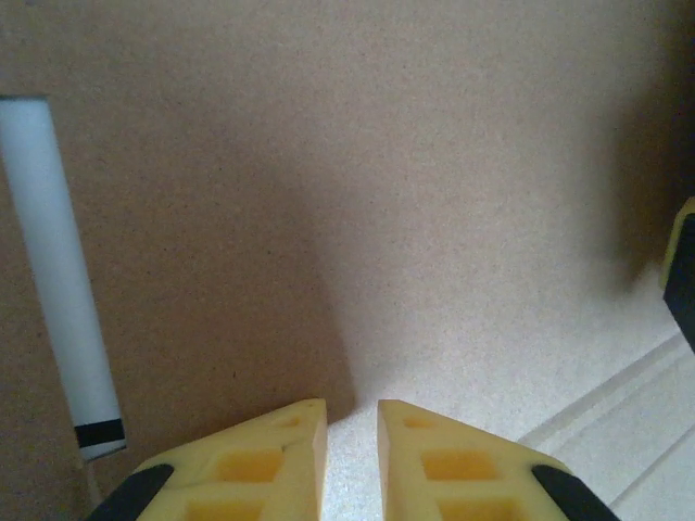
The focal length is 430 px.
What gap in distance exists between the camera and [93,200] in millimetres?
69

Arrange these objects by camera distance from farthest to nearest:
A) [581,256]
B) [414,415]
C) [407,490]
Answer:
1. [581,256]
2. [414,415]
3. [407,490]

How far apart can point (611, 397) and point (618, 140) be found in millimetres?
104

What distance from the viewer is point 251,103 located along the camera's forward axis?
0.081 meters

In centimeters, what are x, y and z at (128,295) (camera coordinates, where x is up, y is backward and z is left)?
(-0.6, -7.3, 3.7)

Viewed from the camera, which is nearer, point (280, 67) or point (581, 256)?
point (280, 67)

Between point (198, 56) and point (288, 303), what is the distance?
49 millimetres

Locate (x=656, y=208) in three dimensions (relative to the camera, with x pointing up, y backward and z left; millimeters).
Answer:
(23, -178, -130)

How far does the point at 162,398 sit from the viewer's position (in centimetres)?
7.9

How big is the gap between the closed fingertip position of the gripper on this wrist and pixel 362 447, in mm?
18

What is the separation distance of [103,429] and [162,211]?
39mm

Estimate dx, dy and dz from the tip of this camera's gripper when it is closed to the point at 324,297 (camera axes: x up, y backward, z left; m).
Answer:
(0.026, -0.001, 0.006)

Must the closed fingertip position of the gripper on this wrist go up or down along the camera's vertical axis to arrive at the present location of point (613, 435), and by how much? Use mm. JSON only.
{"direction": "down", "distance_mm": 40}

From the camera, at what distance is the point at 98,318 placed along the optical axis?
0.071m

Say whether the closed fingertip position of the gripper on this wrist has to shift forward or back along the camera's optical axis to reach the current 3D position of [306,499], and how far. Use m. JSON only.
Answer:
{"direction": "back", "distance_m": 0.035}

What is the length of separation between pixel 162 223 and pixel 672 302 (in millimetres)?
172

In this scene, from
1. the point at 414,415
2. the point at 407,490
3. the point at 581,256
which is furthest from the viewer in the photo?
the point at 581,256

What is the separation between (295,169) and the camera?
87 mm

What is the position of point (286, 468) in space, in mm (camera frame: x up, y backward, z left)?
(-31, -64, 9)

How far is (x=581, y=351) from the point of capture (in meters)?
0.159

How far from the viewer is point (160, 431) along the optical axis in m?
0.079

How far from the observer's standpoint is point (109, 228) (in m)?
0.070

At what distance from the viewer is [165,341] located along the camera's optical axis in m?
0.078

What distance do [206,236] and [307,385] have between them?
40mm

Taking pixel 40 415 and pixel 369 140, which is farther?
pixel 369 140

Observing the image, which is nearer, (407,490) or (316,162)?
(407,490)

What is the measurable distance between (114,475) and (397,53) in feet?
0.337
